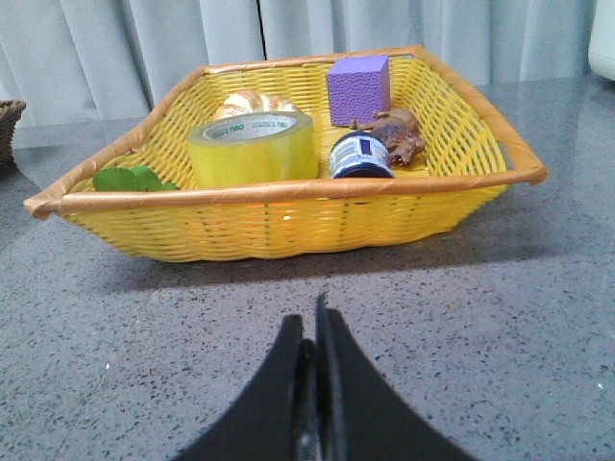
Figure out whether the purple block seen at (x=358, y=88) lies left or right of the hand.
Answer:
My answer: right.
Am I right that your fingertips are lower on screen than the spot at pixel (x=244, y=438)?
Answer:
No.
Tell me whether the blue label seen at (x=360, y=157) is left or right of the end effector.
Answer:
Right, that's it.
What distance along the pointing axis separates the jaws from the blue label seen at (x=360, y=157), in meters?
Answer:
I'd say 0.213 m.
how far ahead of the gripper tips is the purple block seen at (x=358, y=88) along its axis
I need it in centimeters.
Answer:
About 42.6 cm, forward only.
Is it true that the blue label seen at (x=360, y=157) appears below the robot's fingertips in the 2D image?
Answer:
No.
